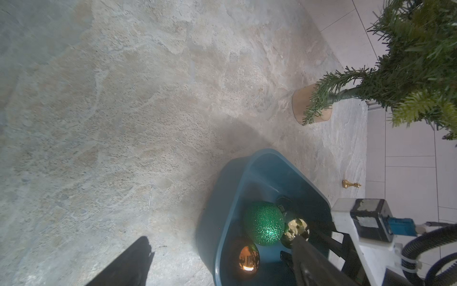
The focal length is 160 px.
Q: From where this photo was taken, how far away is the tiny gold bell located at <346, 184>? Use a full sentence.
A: Seen from the camera, the tiny gold bell located at <346, 184> lies at a depth of 48.8 centimeters.
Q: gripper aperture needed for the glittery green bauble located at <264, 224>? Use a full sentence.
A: A gripper closing on the glittery green bauble located at <264, 224> needs an opening of about 5.4 centimeters.
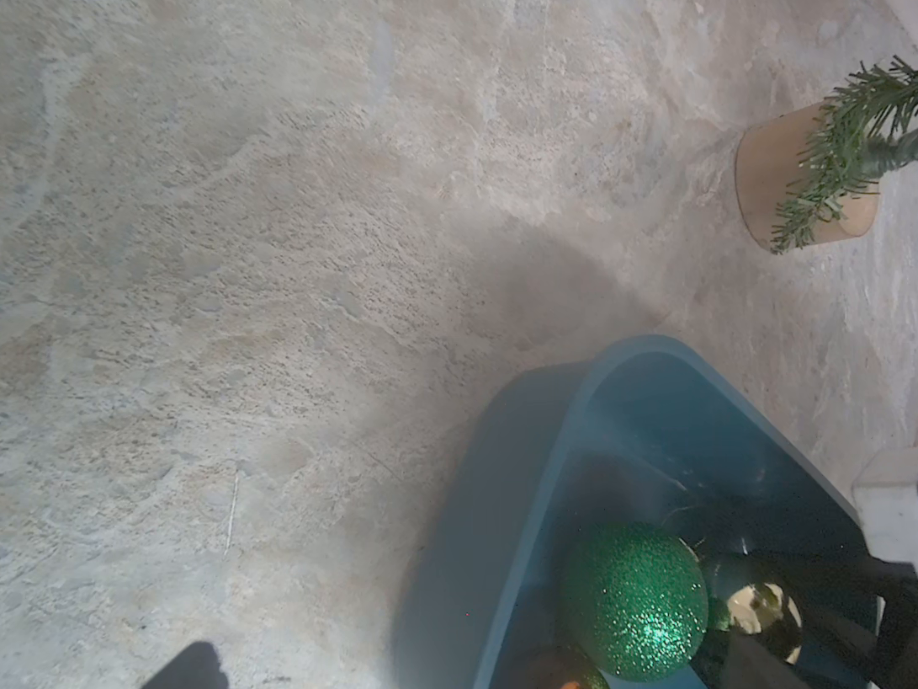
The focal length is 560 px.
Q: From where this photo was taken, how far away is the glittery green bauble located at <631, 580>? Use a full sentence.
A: Seen from the camera, the glittery green bauble located at <631, 580> lies at a depth of 21.1 centimeters.
